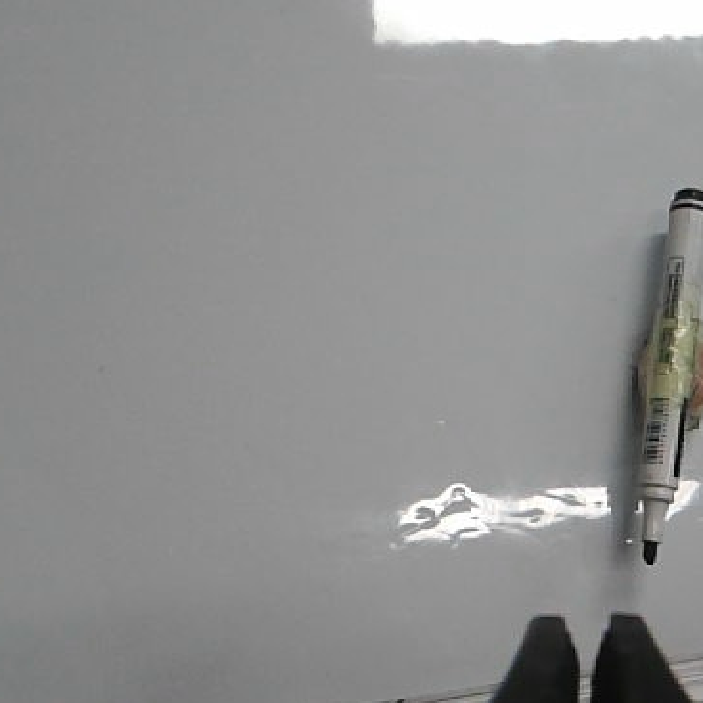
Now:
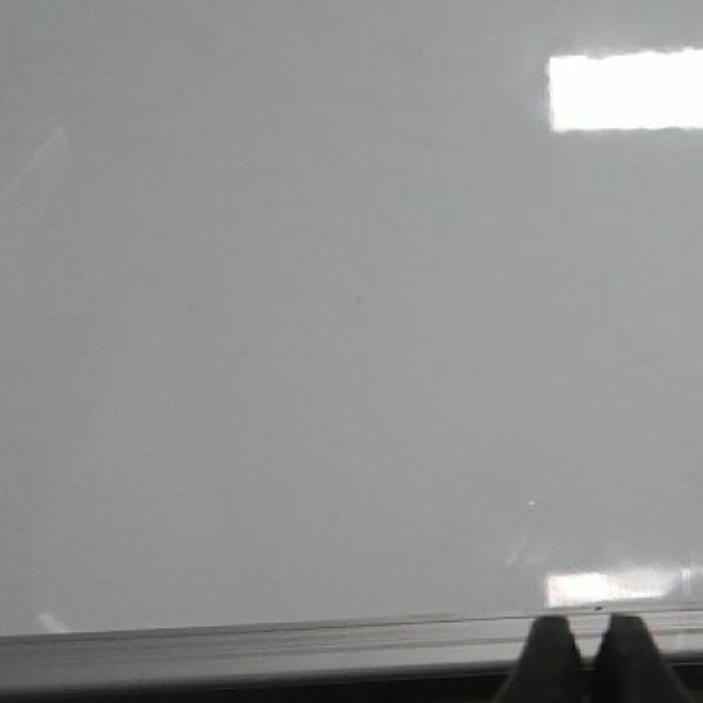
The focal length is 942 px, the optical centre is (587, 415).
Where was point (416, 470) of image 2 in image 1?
[187, 568]
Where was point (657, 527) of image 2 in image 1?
[464, 605]
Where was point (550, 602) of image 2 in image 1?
[349, 699]
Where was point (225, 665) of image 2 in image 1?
out of view
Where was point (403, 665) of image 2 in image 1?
out of view
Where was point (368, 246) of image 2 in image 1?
[113, 309]
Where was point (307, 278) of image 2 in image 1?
[40, 352]
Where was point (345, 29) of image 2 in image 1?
[69, 45]
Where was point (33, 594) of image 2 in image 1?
out of view
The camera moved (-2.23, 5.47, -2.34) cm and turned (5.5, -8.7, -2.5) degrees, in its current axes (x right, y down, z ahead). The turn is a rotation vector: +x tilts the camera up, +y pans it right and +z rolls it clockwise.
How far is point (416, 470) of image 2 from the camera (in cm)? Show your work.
Match in image 1: (187, 568)
Lens distortion: small
With the camera's turn undone = (187, 568) rotated by (-5.5, 8.7, 2.5) degrees = (333, 638)
Disparity in y = 638 - 470 = 168 px
Pixels from centre = 638 - 415 = 223 px
Depth = (focal length * move down - pixels from centre * move ahead) / disparity = (942 * 5.47 - 223 * (-2.34)) / 168 = (5152.74 - (-521.82)) / 168 = 5674.56 / 168 = 33.8 cm
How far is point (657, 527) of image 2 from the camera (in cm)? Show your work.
Match in image 1: (464, 605)
Lens distortion: small
With the camera's turn undone = (464, 605) rotated by (-5.5, 8.7, 2.5) degrees = (596, 697)
Disparity in y = 697 - 527 = 170 px
Pixels from centre = 697 - 415 = 282 px
Depth = (focal length * move down - pixels from centre * move ahead) / disparity = (942 * 5.47 - 282 * (-2.34)) / 170 = (5152.74 - (-659.88)) / 170 = 5812.62 / 170 = 34.2 cm
